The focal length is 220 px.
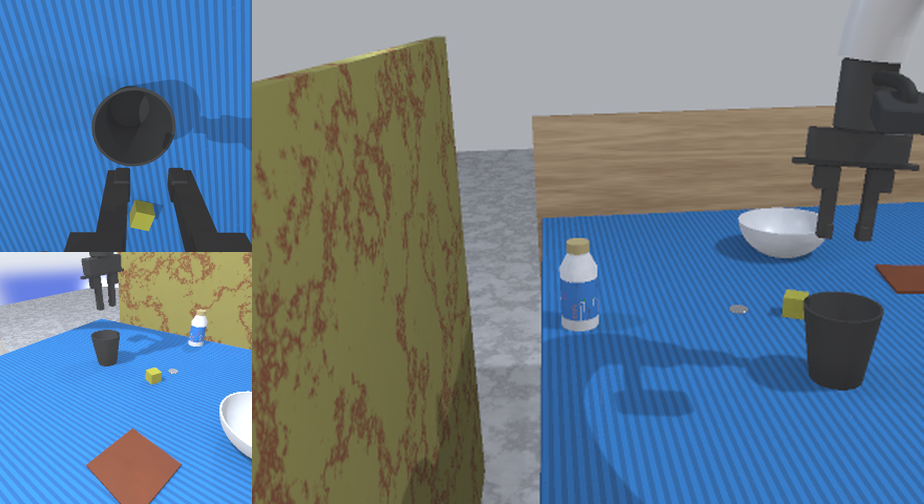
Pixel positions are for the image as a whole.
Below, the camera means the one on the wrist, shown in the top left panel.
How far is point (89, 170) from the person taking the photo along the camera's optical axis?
332 millimetres

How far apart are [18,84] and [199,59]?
235mm

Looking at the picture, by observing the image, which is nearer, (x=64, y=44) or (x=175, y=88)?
(x=64, y=44)

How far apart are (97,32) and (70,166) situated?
7.41 inches

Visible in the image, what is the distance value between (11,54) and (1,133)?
0.109 meters

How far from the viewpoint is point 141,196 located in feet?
1.147

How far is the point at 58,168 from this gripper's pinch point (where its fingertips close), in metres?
0.214

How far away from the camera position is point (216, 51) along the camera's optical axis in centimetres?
28.2

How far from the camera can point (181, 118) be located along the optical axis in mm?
310

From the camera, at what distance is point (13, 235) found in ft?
1.200

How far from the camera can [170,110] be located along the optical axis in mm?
215

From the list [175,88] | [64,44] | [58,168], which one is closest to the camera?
[64,44]

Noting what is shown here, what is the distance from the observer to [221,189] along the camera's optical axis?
1.150 ft

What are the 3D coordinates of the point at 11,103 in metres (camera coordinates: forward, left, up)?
(0.296, 0.150, 0.030)

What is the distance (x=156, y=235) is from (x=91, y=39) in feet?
1.057

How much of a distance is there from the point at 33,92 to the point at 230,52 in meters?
0.260

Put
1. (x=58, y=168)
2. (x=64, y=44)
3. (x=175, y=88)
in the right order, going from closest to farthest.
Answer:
1. (x=64, y=44)
2. (x=175, y=88)
3. (x=58, y=168)

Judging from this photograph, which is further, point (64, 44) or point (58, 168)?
point (58, 168)

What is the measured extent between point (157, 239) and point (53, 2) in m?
0.382

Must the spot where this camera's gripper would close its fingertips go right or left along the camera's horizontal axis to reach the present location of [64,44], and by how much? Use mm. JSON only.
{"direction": "left", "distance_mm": 90}

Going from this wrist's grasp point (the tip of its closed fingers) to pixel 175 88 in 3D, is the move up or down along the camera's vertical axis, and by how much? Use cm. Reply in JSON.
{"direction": "up", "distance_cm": 8.5}

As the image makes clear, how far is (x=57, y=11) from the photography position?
262 millimetres

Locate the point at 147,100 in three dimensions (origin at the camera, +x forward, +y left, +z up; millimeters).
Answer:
(296, -29, 34)

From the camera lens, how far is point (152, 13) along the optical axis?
266mm

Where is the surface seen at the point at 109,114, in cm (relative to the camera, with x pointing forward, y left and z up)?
(28.9, 2.1, 1.5)
